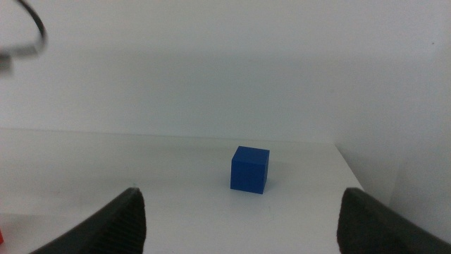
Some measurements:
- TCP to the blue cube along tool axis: 32.5 cm.
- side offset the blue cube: Right by 3.2 cm.
